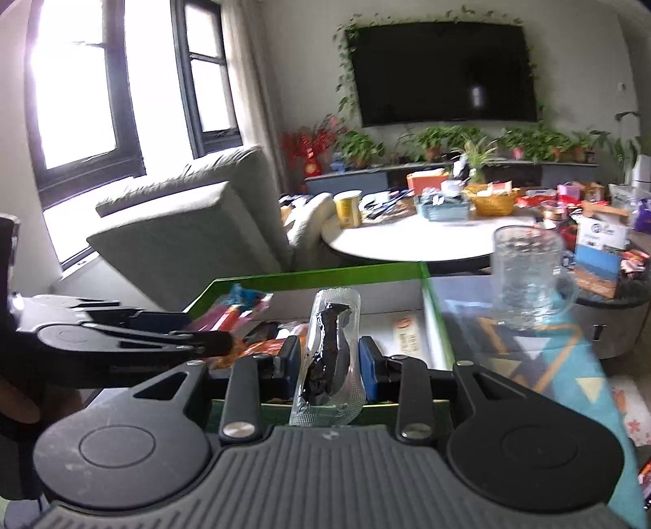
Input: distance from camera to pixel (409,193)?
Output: 3.9 ft
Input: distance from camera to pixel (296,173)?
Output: 8.5 ft
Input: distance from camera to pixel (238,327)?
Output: 0.7 ft
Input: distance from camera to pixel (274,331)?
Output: 1.3 ft
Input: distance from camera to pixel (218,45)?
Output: 6.2 ft
